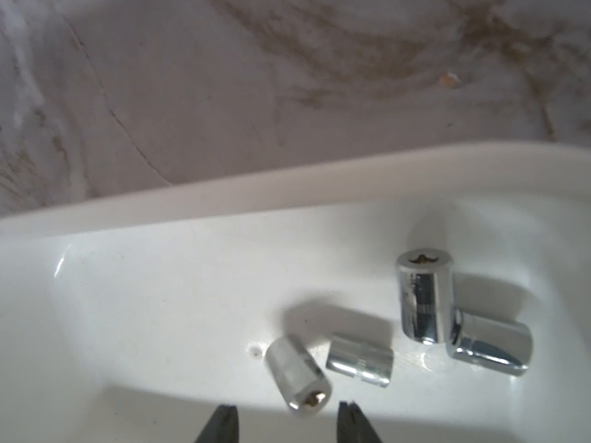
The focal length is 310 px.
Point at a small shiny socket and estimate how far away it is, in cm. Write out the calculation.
Pixel: (358, 359)
Edges: (329, 351), (391, 369)
Apparent span = √((391 - 329)² + (369 - 351)²) = 65 px
Physical span ≈ 2.5 cm
Depth = focal length × physical span / apparent span = 310 × 2.5 / 65 = 11.9 cm
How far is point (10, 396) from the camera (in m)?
0.15
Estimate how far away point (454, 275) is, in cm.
11.0
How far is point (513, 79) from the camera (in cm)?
9.1
